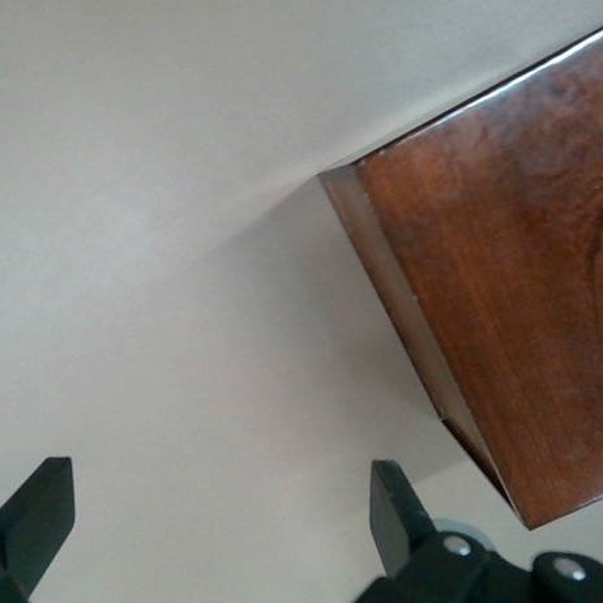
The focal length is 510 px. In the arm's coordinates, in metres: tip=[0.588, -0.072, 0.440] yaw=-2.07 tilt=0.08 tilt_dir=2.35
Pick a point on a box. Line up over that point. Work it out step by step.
Box: pixel (538, 262)
Spot straight below the gripper: (253, 285)
Error right in the image ≈ 0.222 m
Error up in the image ≈ 0.047 m
Image right, in the arm's axes = (cos(yaw), sin(yaw)) = (cos(-2.07), sin(-2.07)) = (-0.479, -0.878)
Image up, in the arm's axes = (-sin(yaw), cos(yaw)) = (0.878, -0.479)
Move = error right · image right + error up · image up = 0.222 · (-0.479, -0.878) + 0.047 · (0.878, -0.479) = (-0.065, -0.217) m
Target = tip + move = (0.588, -0.072) + (-0.065, -0.217) = (0.523, -0.289) m
Length of the move = √((-0.065)² + (-0.217)²) = 0.227 m
Lined up before the move (within 0.02 m)? 0.227 ≥ 0.02, so no
